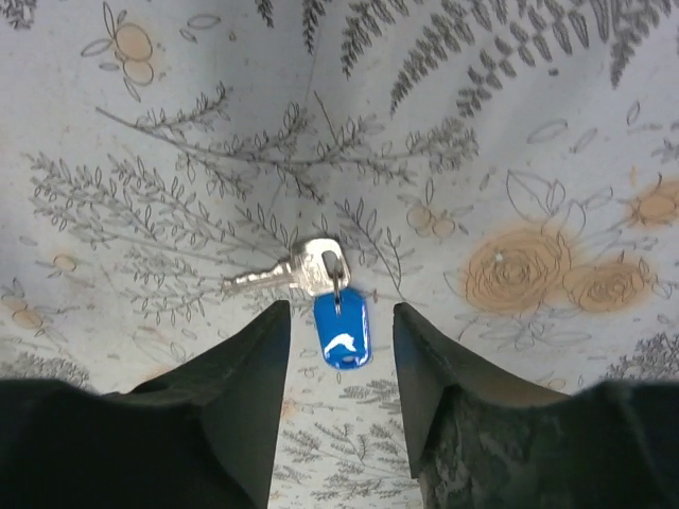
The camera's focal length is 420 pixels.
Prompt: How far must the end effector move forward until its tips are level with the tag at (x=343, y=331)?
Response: Approximately 0.5 cm

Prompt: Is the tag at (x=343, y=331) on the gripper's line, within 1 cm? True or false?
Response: False

